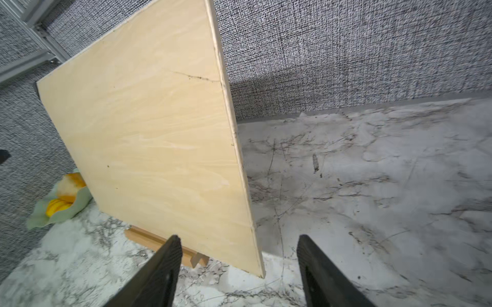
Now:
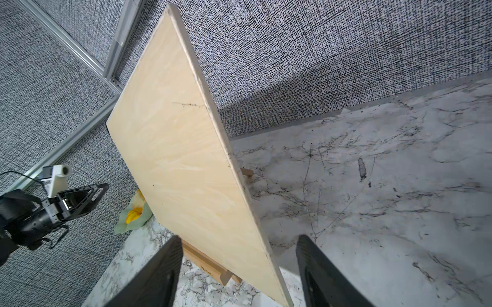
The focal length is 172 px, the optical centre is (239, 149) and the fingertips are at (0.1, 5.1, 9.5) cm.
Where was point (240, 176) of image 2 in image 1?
[241, 156]
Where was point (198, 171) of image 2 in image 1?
[190, 148]
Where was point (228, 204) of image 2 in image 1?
[220, 183]
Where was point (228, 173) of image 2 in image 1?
[229, 151]
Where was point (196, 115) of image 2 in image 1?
[204, 90]
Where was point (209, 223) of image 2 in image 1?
[189, 205]
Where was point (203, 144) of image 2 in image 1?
[205, 121]
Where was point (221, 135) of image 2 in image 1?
[230, 114]
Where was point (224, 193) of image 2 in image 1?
[217, 173]
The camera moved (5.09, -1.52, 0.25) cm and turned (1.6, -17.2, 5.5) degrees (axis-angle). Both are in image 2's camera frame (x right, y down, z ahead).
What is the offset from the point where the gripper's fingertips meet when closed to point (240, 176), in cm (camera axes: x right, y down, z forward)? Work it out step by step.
In image 1: (241, 156)
Lens distortion: small
With the camera's turn undone = (241, 156) rotated by (-1.6, 17.2, -5.5) degrees = (295, 159)
Shift in x = 295 - 240 = 55 px
Pixels from centre = 295 - 239 = 56 px
Depth = (focal length · move right - pixels from centre · move ahead) / shift = (172 · 5.09 - 56 · 0.25) / 55 = (875.48 - 14) / 55 = 861.48 / 55 = 15.7 cm
Right of the camera = (x - centre x) · depth / focal length = (240 - 239) · 15.7 / 172 = 0.1 cm
Down from the camera = (y - centre y) · depth / focal length = (176 - 149) · 15.7 / 172 = 2.5 cm
From the fingertips = (right, down, depth) - fingertips = (0.1, 2.5, 15.7) - (0.1, 5.1, 9.5) = (0.0, -2.6, 6.2) cm
Between the fingers? no
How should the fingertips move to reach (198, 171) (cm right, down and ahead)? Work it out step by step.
In image 1: (190, 148)
Lens distortion: small
With the camera's turn undone = (190, 148) rotated by (-1.6, 17.2, -5.5) degrees = (243, 155)
Shift in x = 243 - 198 = 45 px
Pixels from centre = 243 - 239 = 4 px
Depth = (focal length · move right - pixels from centre · move ahead) / shift = (172 · 5.09 - 4 · 0.25) / 45 = (875.48 - 1) / 45 = 874.48 / 45 = 19.4 cm
Right of the camera ≈ -4.7 cm
Down from the camera ≈ 2.3 cm
From the fingertips = (right, down, depth) - fingertips = (-4.7, 2.3, 19.4) - (0.1, 5.1, 9.5) = (-4.8, -2.8, 9.9) cm
Between the fingers? no
